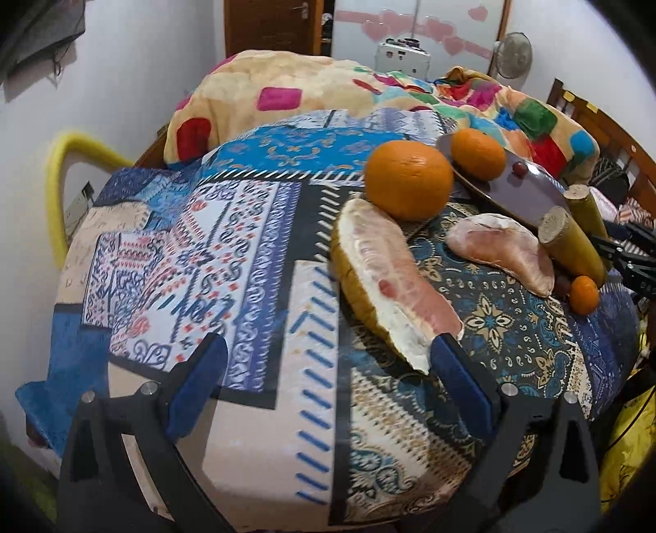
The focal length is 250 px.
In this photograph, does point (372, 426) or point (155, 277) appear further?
point (155, 277)

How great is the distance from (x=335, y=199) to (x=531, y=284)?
6.52 inches

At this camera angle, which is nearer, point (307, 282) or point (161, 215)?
point (307, 282)

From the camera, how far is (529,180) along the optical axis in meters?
0.24

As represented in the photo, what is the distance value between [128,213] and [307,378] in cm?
38.0

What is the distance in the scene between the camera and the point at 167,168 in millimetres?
475

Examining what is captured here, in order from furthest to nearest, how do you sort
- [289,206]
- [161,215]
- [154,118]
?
[154,118]
[161,215]
[289,206]

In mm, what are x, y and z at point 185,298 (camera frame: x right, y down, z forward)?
(-83, 19, 128)

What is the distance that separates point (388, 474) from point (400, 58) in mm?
1858

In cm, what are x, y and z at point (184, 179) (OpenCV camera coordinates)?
(-28.8, -17.0, 42.4)

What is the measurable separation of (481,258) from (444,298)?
0.06 metres

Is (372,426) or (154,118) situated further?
(154,118)

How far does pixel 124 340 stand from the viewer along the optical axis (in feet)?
0.35

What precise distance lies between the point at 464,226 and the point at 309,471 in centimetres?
17.1

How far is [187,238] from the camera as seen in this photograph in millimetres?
159

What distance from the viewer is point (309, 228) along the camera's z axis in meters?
0.17

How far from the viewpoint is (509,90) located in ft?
1.77

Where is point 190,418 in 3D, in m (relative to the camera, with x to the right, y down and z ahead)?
(-0.047, 0.053, 0.064)

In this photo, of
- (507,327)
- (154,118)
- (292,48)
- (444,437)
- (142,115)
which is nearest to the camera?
(444,437)

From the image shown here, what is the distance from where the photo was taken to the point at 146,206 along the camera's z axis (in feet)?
0.99

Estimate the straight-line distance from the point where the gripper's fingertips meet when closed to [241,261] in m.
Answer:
0.07

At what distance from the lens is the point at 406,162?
146 mm

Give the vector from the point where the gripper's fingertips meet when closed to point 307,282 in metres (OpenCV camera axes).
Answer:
(-0.012, -0.025, 0.010)

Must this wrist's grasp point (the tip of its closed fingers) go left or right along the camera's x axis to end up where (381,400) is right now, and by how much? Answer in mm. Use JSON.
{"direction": "right", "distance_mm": 24}

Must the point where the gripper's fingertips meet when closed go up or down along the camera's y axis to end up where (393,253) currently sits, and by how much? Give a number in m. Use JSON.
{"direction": "up", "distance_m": 0.041}

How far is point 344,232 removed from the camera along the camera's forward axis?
0.457 ft
